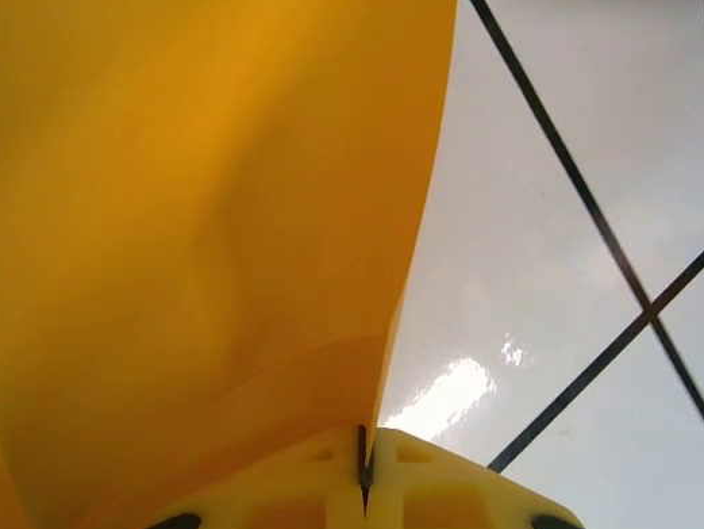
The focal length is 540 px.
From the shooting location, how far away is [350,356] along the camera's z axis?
4.55 inches

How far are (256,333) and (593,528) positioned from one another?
103mm

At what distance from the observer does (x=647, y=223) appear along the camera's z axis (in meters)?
0.143

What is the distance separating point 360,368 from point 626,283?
78 mm

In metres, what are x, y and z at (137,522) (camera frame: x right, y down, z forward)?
(-0.041, 0.049, 0.101)

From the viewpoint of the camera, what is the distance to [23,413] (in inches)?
3.68

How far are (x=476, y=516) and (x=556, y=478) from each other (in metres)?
0.077

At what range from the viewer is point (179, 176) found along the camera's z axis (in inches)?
3.96

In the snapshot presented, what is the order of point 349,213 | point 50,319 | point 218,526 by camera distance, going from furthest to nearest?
point 349,213 → point 50,319 → point 218,526

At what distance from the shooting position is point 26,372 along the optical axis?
0.093 m

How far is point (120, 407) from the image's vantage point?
3.91 inches

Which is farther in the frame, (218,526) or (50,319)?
(50,319)

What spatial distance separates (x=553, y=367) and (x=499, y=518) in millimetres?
78

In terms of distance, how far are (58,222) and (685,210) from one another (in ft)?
0.509

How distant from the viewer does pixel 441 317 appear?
123mm

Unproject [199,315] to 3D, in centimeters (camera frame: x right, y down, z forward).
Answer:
(-2.9, 1.0, 10.4)

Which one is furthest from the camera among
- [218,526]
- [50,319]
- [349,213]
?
[349,213]

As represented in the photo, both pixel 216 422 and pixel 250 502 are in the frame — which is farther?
pixel 216 422

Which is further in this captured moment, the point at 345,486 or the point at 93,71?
the point at 93,71

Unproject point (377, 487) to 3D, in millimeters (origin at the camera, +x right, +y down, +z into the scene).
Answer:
(3, 29, 69)

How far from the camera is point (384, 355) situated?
0.118 metres

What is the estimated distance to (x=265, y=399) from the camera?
108 mm

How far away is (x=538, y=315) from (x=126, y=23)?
0.110 m
